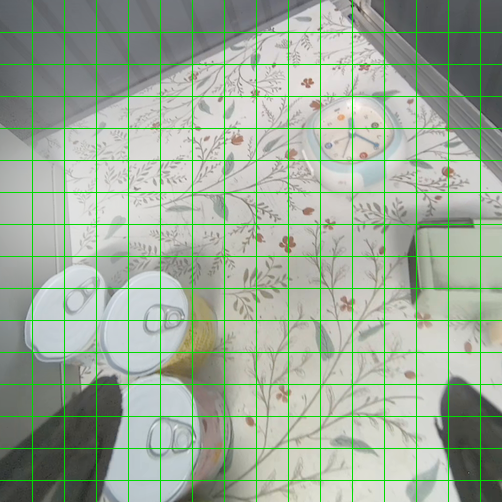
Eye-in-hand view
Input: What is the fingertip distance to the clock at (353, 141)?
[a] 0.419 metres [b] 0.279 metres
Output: [b] 0.279 metres
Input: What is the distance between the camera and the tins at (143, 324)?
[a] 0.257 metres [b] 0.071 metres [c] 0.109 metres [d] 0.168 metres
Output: [a] 0.257 metres
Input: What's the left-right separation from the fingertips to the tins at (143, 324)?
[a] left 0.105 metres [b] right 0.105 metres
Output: [a] left 0.105 metres
